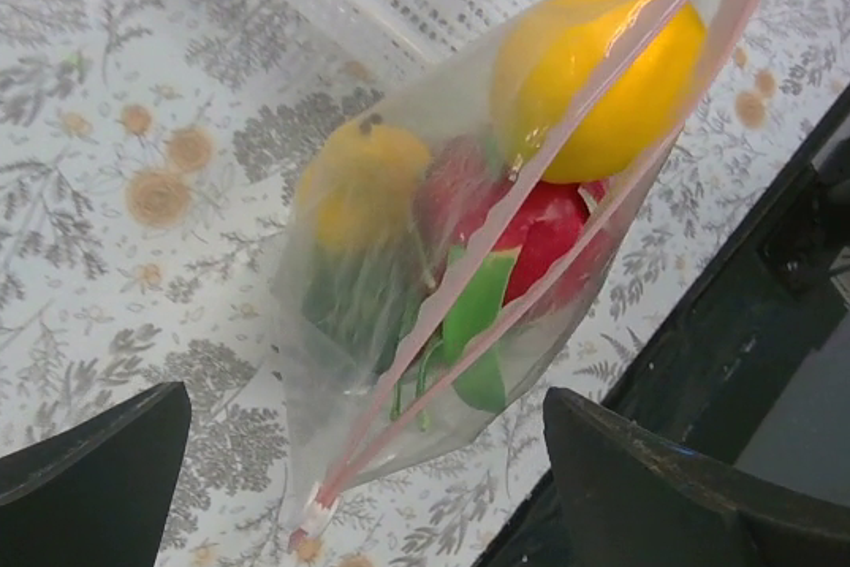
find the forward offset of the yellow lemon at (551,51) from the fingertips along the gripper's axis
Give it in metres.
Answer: That'd be 0.124 m.
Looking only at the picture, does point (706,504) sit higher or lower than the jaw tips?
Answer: Point (706,504) is lower in the picture.
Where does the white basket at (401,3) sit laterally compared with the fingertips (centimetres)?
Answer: It's 2.4 cm right.
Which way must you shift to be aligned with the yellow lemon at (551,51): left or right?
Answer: I'm going with right.
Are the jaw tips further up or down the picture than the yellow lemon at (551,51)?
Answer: The jaw tips are further down in the picture.
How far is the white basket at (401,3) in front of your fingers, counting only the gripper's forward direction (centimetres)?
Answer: Estimated 42.3 cm.
